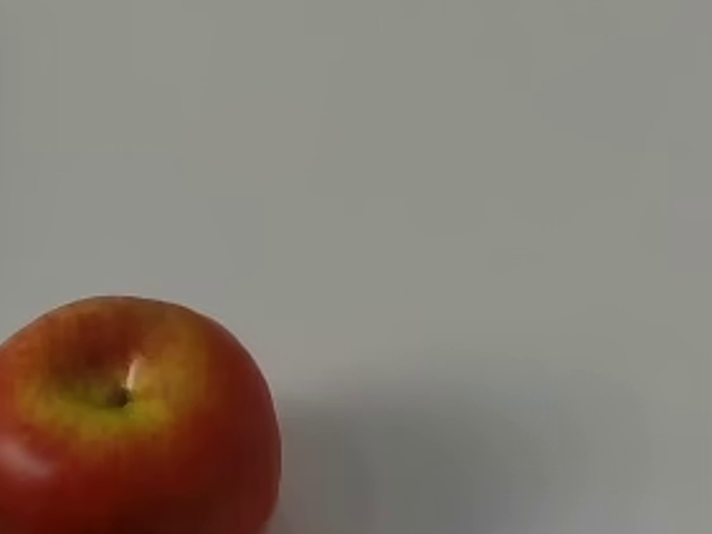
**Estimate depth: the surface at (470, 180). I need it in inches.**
20.8 inches

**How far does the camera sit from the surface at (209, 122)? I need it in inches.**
22.0 inches

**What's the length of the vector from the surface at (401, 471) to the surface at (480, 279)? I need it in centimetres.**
8.0 centimetres

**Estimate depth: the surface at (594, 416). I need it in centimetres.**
45.3 centimetres

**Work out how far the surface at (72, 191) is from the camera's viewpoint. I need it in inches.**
21.2 inches

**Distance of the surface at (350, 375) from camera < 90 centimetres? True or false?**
True

